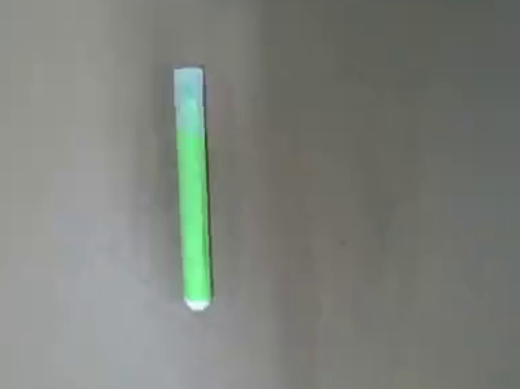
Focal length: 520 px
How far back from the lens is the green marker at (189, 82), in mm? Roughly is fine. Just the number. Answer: 276
